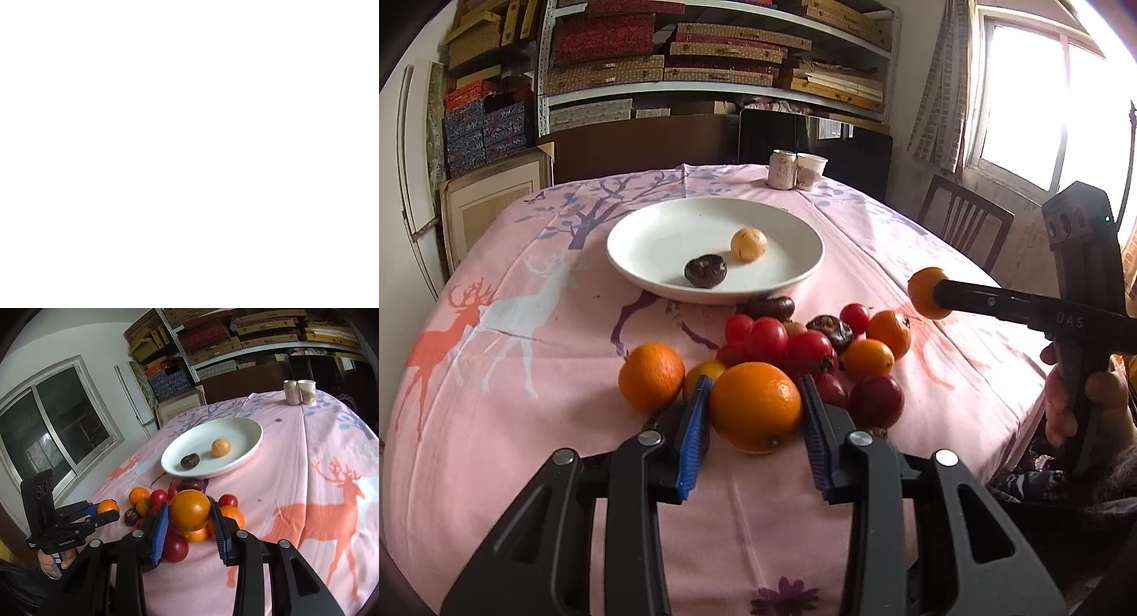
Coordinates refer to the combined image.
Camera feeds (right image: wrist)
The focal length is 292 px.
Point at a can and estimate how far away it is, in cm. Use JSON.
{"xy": [782, 170], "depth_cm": 61.5}
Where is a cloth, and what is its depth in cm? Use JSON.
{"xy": [521, 417], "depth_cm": 15.2}
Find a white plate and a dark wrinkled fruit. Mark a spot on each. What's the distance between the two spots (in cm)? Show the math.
White plate: pixel (645, 246), depth ≈ 34.3 cm
Dark wrinkled fruit: pixel (706, 271), depth ≈ 28.4 cm
Offset in the image plane ≈ 9.9 cm
Depth offset = 34.3 - 28.4 = 5.9 cm
Straight-line distance = √(offset in the image plane² + depth offset²) = √(9.9² + 5.9²) = 11.5 cm
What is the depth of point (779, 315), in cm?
24.3
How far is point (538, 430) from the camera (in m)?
0.149
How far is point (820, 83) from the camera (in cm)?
115.2
